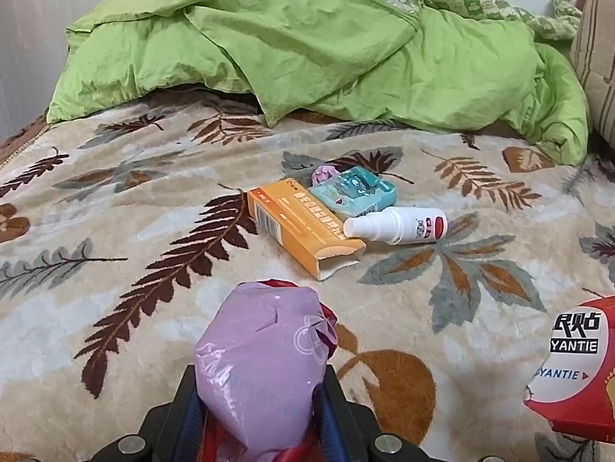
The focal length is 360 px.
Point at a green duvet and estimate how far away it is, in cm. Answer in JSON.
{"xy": [309, 38], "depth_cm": 44.6}
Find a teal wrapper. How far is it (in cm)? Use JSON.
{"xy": [356, 191], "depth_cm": 31.3}
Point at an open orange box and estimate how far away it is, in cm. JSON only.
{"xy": [303, 232], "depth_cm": 25.7}
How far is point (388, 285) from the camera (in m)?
0.246
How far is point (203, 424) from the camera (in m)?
0.098
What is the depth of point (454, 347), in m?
0.200
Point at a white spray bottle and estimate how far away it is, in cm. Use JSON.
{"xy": [397, 227], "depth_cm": 25.5}
